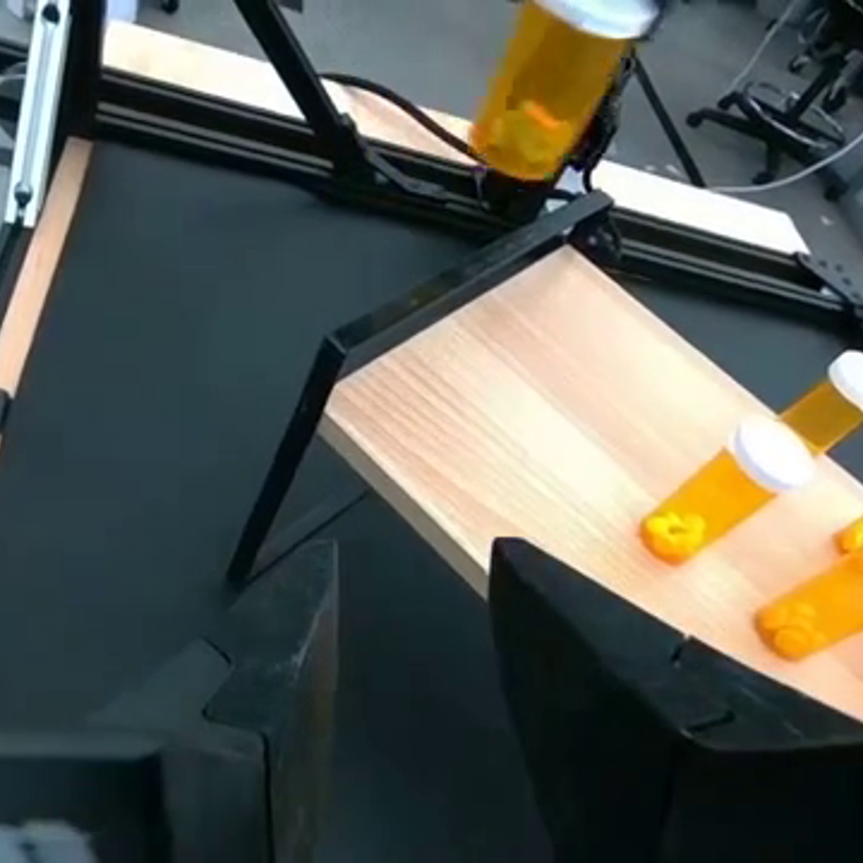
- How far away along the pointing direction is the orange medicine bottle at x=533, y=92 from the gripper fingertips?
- 20.9 cm along the approach axis.
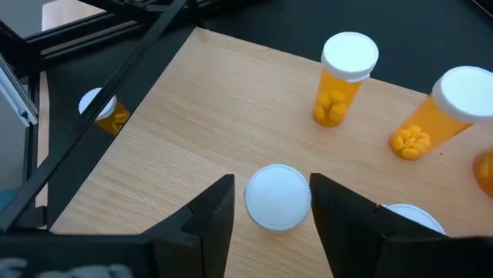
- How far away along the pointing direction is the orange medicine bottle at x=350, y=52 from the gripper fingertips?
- 3.4 cm along the approach axis.
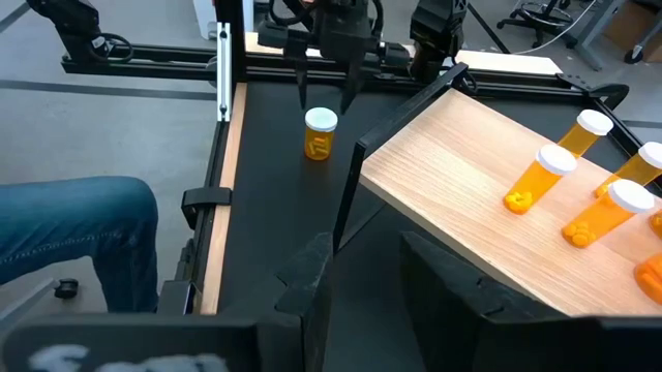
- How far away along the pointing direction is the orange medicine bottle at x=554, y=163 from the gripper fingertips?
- 14.6 cm along the approach axis.
